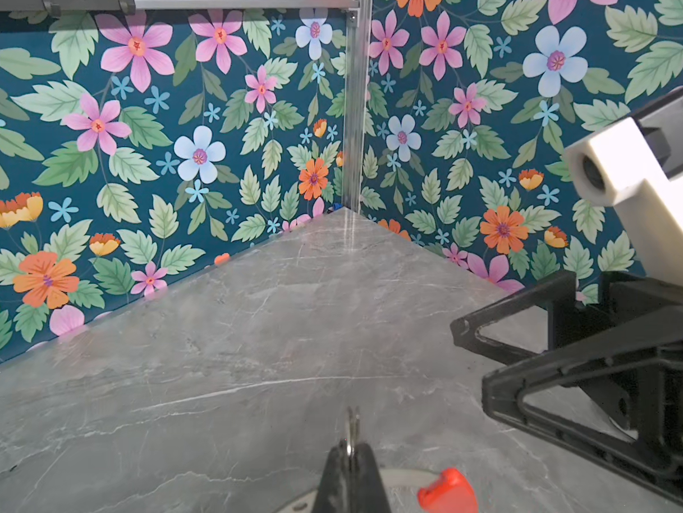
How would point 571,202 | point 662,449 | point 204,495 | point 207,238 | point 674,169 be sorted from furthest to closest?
point 207,238 → point 571,202 → point 204,495 → point 674,169 → point 662,449

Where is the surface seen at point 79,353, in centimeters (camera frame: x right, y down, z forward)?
(-35.8, 12.3, 53.0)

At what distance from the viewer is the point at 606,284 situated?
214mm

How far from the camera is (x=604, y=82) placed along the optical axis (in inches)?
19.90

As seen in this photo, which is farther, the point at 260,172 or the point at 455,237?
the point at 455,237

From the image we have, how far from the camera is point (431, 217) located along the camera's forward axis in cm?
79.5

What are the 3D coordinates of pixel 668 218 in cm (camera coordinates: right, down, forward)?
(14.0, -1.5, 15.6)

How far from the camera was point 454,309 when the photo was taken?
2.009 ft

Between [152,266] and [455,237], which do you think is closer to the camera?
[152,266]

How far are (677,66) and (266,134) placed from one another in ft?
2.00

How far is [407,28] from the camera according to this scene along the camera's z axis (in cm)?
68.3

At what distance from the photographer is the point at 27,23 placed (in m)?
0.43

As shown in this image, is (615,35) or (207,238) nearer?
(615,35)

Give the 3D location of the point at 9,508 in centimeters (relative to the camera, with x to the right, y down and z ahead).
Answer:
(-32.1, 22.8, 37.8)

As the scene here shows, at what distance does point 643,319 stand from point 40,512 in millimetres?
511

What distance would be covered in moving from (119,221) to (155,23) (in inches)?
10.52

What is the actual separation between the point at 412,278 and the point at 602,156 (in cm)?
51.9

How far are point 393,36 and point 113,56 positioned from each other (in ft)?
1.55

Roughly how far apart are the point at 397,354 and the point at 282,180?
1.352 feet

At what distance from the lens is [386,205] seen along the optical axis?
0.87 metres

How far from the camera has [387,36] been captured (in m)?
0.72

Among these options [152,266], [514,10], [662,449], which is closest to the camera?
[662,449]

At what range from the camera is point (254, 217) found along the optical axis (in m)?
0.75
